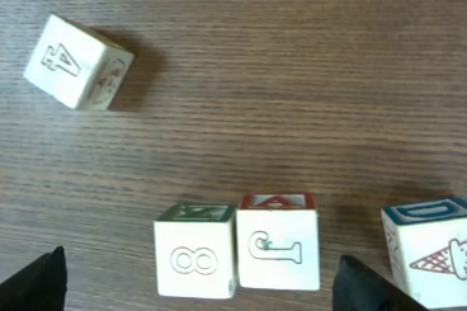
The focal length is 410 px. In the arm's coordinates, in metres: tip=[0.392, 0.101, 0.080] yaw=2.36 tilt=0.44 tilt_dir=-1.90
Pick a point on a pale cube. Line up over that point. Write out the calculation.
Pale cube: pixel (196, 268)
Spot straight below the gripper: (236, 203)
Gap right in the image ≈ -0.014 m
Gap up in the image ≈ -0.022 m
Image right, in the arm's axes = (cos(yaw), sin(yaw)) = (cos(2.36), sin(2.36)) = (-0.710, 0.704)
Image up, in the arm's axes = (-sin(yaw), cos(yaw)) = (-0.704, -0.710)
Move = gap right · image right + gap up · image up = -0.014 · (-0.710, 0.704) + (-0.022) · (-0.704, -0.710) = (0.025, 0.006) m
Goal = tip + move = (0.392, 0.101) + (0.025, 0.006) = (0.417, 0.107) m
Distance to move = √(0.025² + 0.006²) = 0.026 m
Lined up already (within 0.02 m)? 0.026 ≥ 0.02, so no
